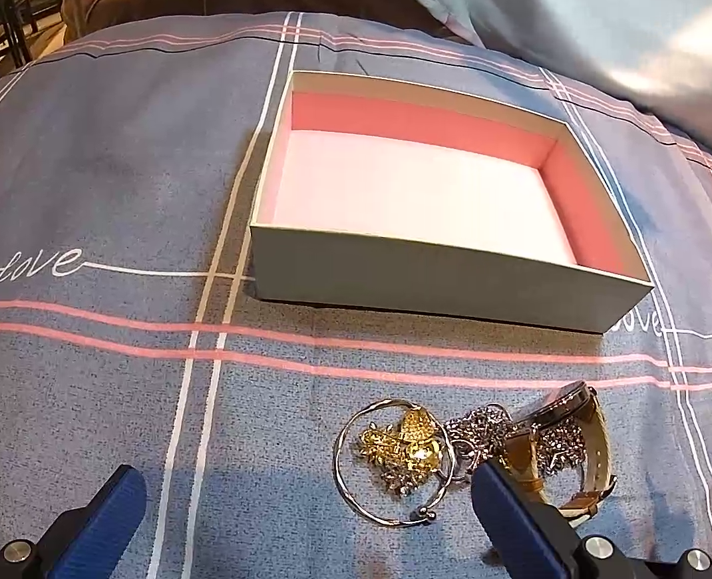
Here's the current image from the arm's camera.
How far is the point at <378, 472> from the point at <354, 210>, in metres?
0.143 m.

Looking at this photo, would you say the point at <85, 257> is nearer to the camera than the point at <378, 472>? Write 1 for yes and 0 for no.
0

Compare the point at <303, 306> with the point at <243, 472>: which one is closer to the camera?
The point at <243, 472>.

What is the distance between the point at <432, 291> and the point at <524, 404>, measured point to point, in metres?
0.071 m.

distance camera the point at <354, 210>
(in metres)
0.232 m.

